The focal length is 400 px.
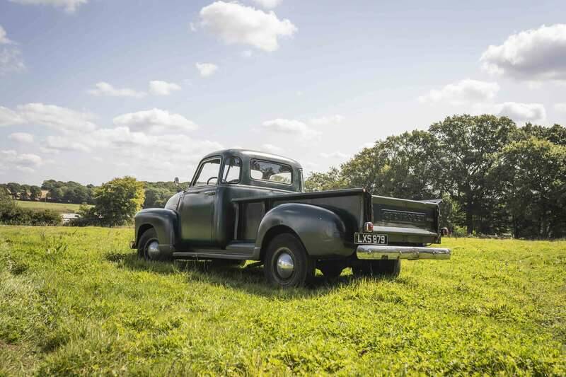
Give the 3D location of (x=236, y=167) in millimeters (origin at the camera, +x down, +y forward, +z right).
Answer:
(-393, 7328, -858)

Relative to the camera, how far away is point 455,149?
37469mm

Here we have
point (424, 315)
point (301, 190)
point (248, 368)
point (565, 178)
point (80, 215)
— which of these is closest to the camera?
point (248, 368)

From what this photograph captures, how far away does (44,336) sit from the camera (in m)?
3.35

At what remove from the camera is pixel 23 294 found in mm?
4246

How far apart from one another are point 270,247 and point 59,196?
82.1 m

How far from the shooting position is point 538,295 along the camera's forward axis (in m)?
6.30

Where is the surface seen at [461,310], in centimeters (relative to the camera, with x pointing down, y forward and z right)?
(151, 487, 220)

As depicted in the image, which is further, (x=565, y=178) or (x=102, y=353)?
(x=565, y=178)

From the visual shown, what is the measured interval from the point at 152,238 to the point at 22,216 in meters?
39.6

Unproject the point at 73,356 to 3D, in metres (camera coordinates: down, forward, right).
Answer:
(1.24, 2.94, -1.55)

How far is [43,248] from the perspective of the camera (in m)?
7.96

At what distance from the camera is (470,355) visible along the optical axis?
123 inches

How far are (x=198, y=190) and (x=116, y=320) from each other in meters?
3.96

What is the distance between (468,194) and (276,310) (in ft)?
122

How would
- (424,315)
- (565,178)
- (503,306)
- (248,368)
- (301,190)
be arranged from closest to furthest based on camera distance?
(248,368) → (424,315) → (503,306) → (301,190) → (565,178)

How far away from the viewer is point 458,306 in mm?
4965

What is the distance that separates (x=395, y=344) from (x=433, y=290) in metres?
2.72

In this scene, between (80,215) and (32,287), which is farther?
(80,215)

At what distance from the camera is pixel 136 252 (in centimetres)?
930

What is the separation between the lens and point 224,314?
4.16 m

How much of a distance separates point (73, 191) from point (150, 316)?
265 feet
